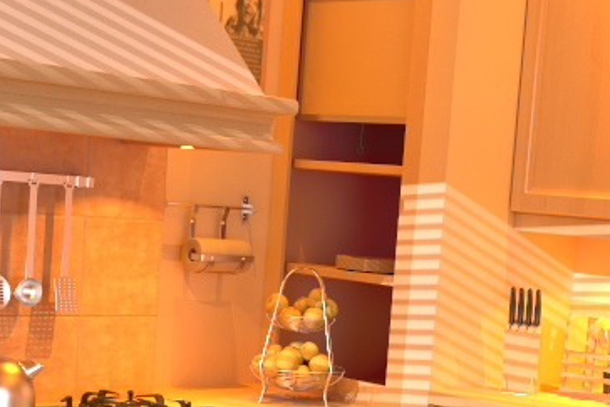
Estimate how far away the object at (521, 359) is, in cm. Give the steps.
Edges: (522, 325), (519, 393)
Physical size ≈ 19.0 cm
Apparent size = √((522 - 519)² + (393 - 325)²) = 68 px
Focal length ≈ 1490 px
Distance = focal length · physical size / apparent size = 1490 · 19.0 / 68 = 416.3 cm
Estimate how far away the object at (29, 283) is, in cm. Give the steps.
Edges: (38, 183), (20, 303)
Physical size ≈ 30.0 cm
Apparent size = √((38 - 20)² + (303 - 183)²) = 121 px
Distance = focal length · physical size / apparent size = 1490 · 30.0 / 121 = 369.4 cm
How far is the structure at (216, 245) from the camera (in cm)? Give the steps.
Edges: (180, 250), (253, 250)
Physical size ≈ 20.7 cm
Apparent size = 253 - 180 = 73 px
Distance = focal length · physical size / apparent size = 1490 · 20.7 / 73 = 422.5 cm
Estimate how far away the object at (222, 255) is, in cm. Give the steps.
Edges: (180, 254), (254, 256)
Physical size ≈ 20.9 cm
Apparent size = √((254 - 180)² + (256 - 254)²) = 74 px
Distance = focal length · physical size / apparent size = 1490 · 20.9 / 74 = 420.8 cm
